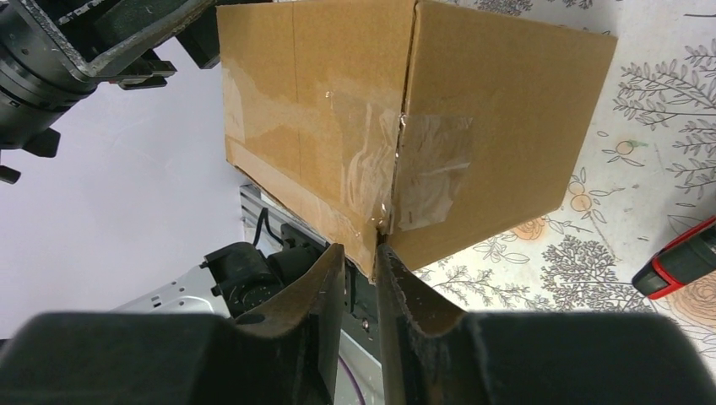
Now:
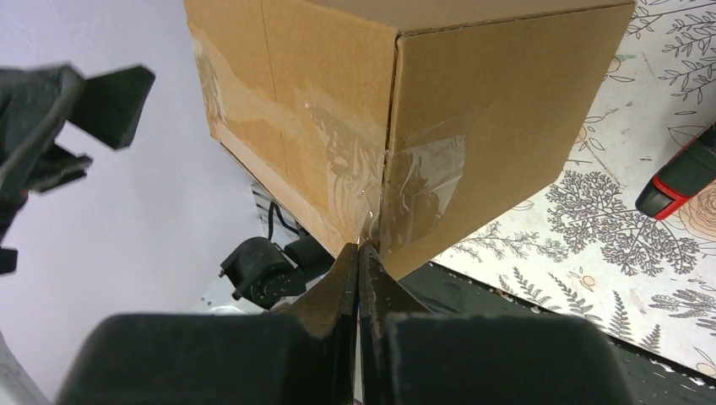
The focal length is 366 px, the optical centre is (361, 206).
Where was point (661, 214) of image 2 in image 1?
[655, 295]
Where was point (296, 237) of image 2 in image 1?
[280, 248]
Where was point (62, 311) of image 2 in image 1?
[16, 286]
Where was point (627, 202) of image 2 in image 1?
[620, 274]
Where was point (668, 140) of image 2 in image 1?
[666, 226]
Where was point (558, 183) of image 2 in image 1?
[556, 243]
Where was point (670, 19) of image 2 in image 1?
[684, 120]
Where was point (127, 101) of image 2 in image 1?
moved
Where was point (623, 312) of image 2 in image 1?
hidden
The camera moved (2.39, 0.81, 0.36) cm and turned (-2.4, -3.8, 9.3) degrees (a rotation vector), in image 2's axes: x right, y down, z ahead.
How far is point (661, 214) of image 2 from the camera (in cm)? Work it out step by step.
In image 1: (655, 295)
Lens distortion: small
With the camera's turn undone = (655, 295) rotated by (2.4, 3.8, -9.3) degrees = (705, 231)
Shift in x = 705 - 661 = 44 px
Pixels from centre = 705 - 361 = 344 px
Depth = (focal length · move right - pixels from centre · move ahead) / shift = (366 · 2.39 - 344 · 0.36) / 44 = (874.74 - 123.84) / 44 = 750.9 / 44 = 17.1 cm
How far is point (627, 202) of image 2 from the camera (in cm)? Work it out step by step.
In image 1: (620, 274)
Lens distortion: small
With the camera's turn undone = (620, 274) rotated by (2.4, 3.8, -9.3) degrees = (664, 215)
Shift in x = 664 - 627 = 37 px
Pixels from centre = 664 - 361 = 303 px
Depth = (focal length · move right - pixels from centre · move ahead) / shift = (366 · 2.39 - 303 · 0.36) / 37 = (874.74 - 109.08) / 37 = 765.66 / 37 = 20.7 cm
